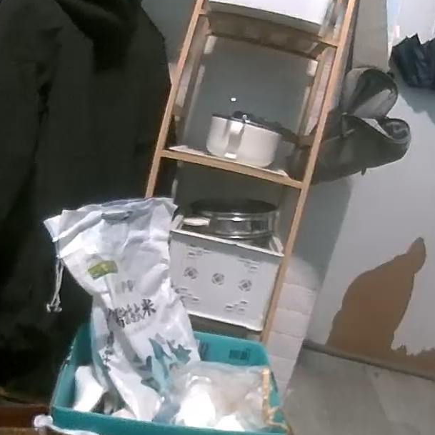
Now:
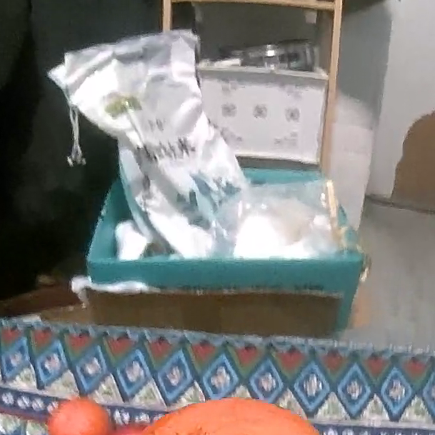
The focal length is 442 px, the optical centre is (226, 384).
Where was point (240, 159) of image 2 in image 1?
[193, 320]
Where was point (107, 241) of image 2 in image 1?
[68, 383]
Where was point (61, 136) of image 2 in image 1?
[43, 277]
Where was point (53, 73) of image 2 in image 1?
[47, 222]
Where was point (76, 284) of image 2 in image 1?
[38, 422]
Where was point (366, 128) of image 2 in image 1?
[311, 289]
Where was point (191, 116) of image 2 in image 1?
[157, 280]
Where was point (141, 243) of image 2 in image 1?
[97, 392]
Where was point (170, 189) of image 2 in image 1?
[130, 351]
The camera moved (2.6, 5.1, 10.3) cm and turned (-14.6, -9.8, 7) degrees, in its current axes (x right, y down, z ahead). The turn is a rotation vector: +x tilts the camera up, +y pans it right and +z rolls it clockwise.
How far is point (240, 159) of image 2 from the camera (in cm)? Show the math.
In image 1: (193, 320)
Lens distortion: too large to triangulate
Estimated depth ≈ 71.1 cm
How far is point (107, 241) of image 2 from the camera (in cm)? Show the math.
In image 1: (68, 383)
Lens distortion: too large to triangulate
Estimated depth ≈ 57.8 cm
